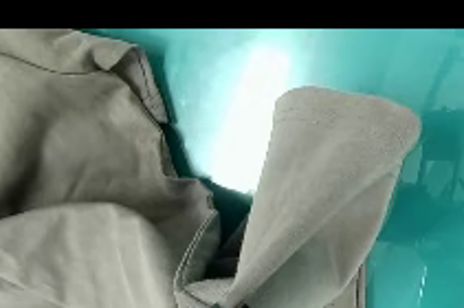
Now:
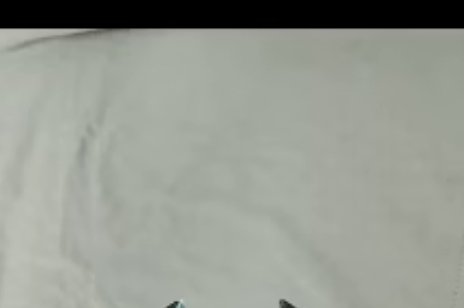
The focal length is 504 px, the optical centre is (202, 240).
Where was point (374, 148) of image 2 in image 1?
out of view
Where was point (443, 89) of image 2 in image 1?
out of view
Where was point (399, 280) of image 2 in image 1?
out of view
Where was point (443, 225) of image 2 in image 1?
out of view
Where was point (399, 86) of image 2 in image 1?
out of view
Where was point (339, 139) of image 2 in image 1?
out of view
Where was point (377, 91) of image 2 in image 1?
out of view
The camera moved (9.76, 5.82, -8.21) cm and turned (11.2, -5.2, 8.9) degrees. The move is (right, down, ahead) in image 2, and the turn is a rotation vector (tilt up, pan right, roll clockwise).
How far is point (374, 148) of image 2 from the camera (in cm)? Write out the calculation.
In image 1: out of view, so can't triangulate
Estimated depth: about 33.4 cm
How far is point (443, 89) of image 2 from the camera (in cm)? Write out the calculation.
In image 1: out of view, so can't triangulate
Estimated depth: about 31.6 cm
